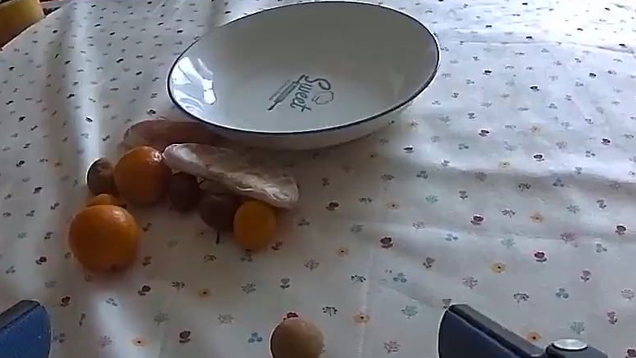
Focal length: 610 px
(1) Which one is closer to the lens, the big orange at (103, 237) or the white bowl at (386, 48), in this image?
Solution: The big orange
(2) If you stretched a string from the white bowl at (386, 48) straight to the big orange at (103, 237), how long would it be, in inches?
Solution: 11 inches
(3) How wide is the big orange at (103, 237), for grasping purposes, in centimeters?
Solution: 4 centimeters
